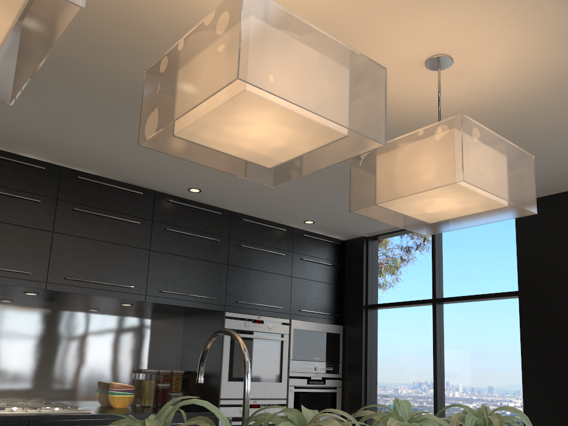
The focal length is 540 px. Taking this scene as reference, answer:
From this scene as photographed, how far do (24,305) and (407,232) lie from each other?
3357 millimetres

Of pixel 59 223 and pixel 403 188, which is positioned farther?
pixel 59 223

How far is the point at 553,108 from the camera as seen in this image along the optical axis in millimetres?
2798

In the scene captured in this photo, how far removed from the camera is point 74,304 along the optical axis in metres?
4.36

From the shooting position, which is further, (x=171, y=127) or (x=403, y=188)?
(x=403, y=188)

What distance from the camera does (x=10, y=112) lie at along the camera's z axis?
3.11 meters

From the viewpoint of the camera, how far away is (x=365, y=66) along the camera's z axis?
5.39 feet

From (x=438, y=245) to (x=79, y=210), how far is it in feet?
9.80

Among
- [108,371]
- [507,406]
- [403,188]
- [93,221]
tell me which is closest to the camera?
[507,406]

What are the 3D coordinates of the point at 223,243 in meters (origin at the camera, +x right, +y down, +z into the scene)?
(-0.51, 0.26, 4.59)

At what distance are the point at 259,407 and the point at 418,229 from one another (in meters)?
2.61

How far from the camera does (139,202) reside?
417cm

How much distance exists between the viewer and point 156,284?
4113mm

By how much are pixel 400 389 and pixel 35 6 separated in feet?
14.0

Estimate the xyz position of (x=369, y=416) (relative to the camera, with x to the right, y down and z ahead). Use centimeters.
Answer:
(24, 57, 146)

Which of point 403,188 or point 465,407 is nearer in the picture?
point 465,407

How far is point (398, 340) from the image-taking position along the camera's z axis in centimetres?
489

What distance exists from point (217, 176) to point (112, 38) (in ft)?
5.36

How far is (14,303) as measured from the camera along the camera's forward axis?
13.4 ft

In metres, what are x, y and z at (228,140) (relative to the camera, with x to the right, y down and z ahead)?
(-0.17, -0.23, 1.72)

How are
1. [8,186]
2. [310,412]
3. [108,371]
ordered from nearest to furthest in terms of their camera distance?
[310,412], [8,186], [108,371]

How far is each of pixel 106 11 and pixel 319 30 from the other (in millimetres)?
1092

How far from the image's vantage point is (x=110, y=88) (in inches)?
111
